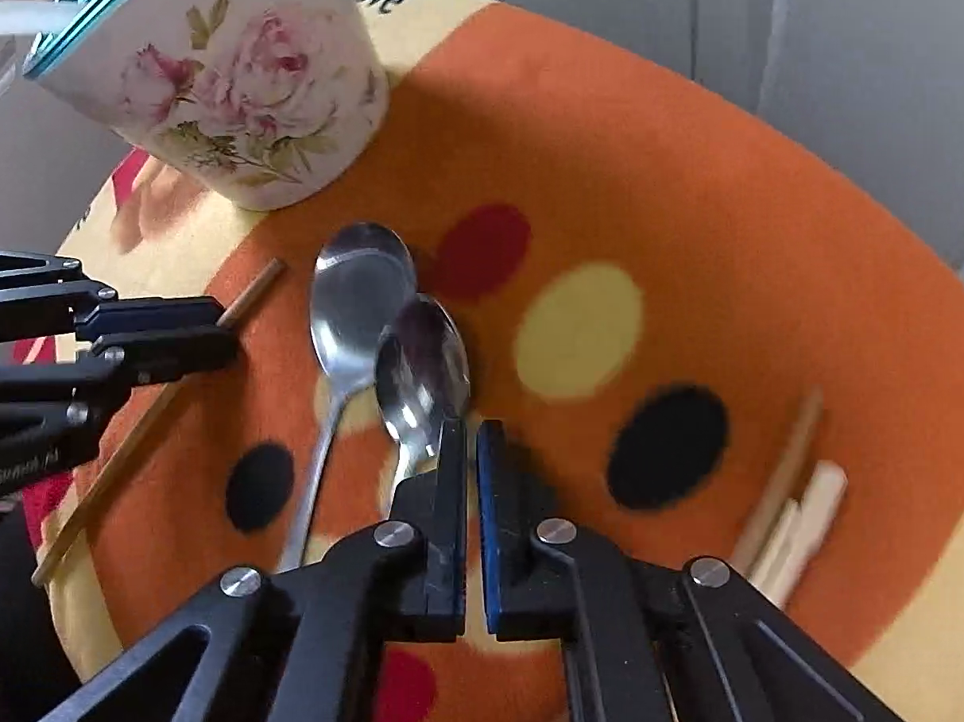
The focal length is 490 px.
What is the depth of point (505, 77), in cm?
17.6
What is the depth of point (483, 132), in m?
0.17
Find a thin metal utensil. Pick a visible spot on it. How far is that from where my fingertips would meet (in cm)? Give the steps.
Where the fingertips would meet: at (462, 447), depth: about 12.9 cm
Thin metal utensil: at (421, 363), depth: about 12.8 cm
Forward = object depth - fingertip depth = 12.8 - 12.9 = -0.1 cm
Right of the fingertips: about -1.1 cm
Down from the fingertips: about -2.3 cm
Total distance = sqrt(forward^2 + right^2 + down^2) = sqrt((-0.1)^2 + (-1.1)^2 + (-2.3)^2) = 2.6 cm
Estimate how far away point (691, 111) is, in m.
0.14
